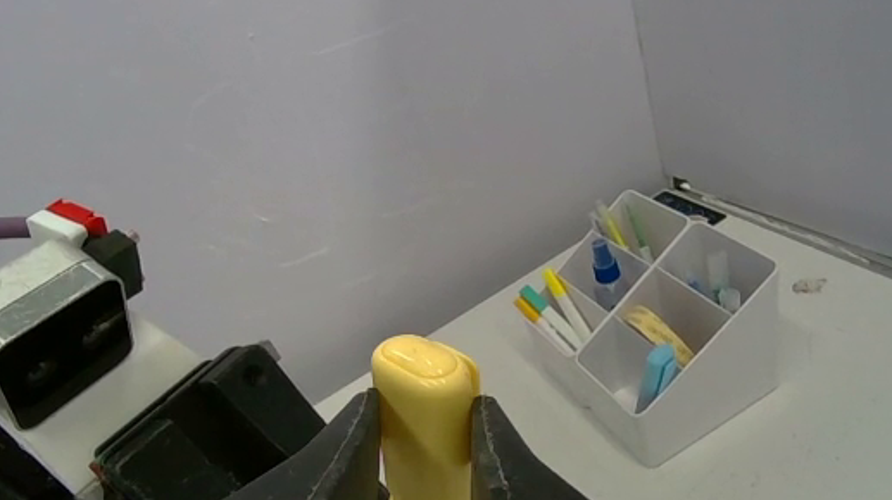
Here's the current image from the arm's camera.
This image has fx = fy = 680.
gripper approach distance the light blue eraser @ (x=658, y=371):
0.217 meters
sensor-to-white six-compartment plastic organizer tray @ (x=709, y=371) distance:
0.526 meters
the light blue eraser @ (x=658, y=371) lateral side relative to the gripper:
right
